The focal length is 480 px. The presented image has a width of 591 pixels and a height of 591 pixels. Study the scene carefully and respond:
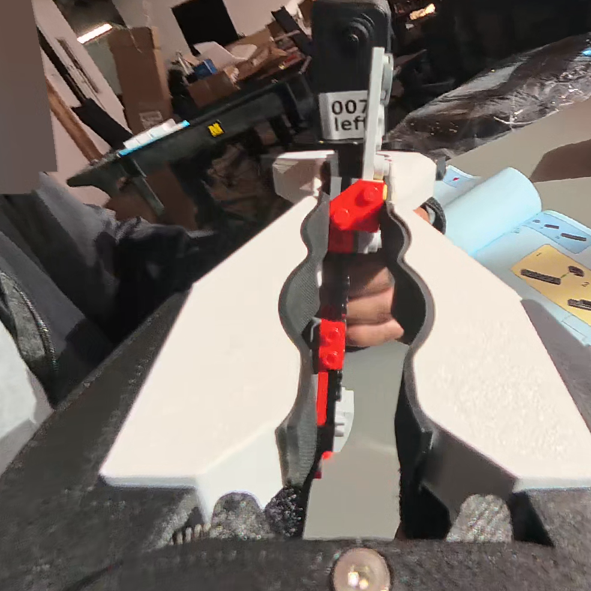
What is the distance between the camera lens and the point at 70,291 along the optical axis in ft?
1.360

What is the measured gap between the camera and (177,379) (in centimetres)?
8.2

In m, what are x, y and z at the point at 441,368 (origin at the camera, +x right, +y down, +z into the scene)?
(0.025, 0.012, 0.079)

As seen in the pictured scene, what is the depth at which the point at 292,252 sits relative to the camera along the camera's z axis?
0.108 metres

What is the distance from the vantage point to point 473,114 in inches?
33.49

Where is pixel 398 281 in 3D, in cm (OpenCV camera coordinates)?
(2.4, -0.4, 10.5)

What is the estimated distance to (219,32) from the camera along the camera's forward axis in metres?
3.817

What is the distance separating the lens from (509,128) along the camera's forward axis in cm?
78.1

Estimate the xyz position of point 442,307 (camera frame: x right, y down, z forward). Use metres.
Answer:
(0.029, 0.002, 0.091)

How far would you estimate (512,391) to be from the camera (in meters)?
0.074

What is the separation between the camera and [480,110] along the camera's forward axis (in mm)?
840

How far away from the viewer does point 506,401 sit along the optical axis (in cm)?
7.3
